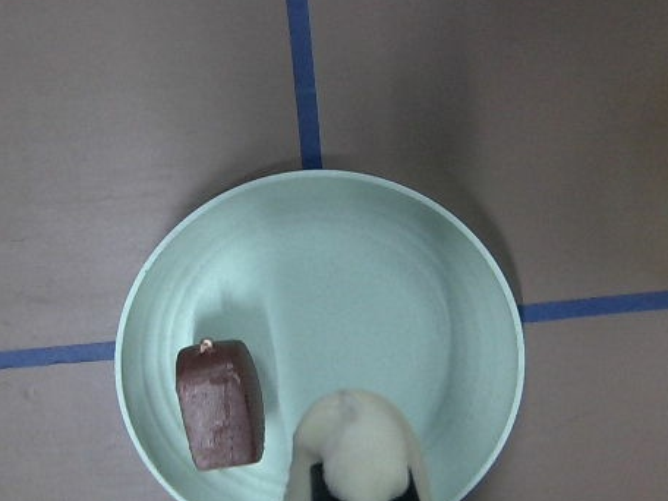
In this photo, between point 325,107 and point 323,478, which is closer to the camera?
point 323,478

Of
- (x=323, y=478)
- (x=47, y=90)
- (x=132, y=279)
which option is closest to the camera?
(x=323, y=478)

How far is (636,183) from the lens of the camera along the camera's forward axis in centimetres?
34.0

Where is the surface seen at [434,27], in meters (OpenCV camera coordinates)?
(0.047, -0.104, 0.319)

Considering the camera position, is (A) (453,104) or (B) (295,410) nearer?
(A) (453,104)

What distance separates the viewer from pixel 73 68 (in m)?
0.314

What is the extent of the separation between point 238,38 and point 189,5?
0.026 metres

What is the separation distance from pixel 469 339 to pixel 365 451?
7.75 inches

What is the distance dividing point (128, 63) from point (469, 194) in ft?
0.574

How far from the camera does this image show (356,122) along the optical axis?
32.6cm

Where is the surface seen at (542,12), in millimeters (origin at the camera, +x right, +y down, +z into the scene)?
(97, -110, 320)

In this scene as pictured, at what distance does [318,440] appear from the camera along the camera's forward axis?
0.556 ft

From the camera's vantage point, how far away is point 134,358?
328mm

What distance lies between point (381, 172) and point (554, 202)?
8.7 cm

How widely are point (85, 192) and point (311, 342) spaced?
13.4cm

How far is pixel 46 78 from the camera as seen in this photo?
31.5 centimetres

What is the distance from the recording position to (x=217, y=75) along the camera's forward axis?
0.318 metres

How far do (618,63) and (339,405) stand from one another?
239mm

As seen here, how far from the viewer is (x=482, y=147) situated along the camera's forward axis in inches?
13.08

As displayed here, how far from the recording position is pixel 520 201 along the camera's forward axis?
0.339 meters

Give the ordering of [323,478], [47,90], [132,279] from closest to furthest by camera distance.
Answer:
[323,478], [47,90], [132,279]

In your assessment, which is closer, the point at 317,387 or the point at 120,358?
the point at 120,358

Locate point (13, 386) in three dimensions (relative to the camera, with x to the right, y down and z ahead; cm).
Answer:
(-16.7, 7.1, 34.8)
